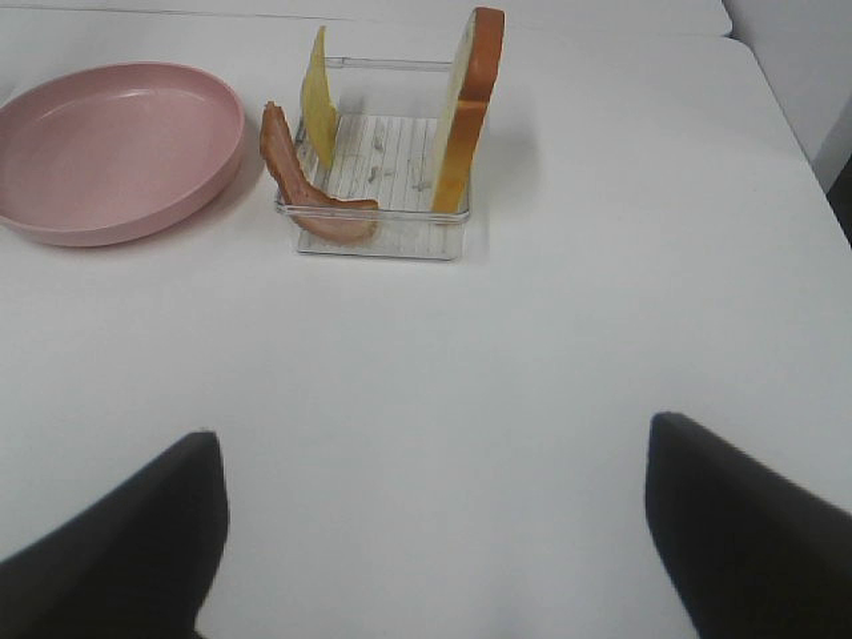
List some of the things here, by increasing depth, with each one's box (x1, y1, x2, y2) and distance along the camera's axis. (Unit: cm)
- brown sausage: [260, 101, 378, 245], 44.0 cm
- pink plate: [0, 63, 245, 246], 54.5 cm

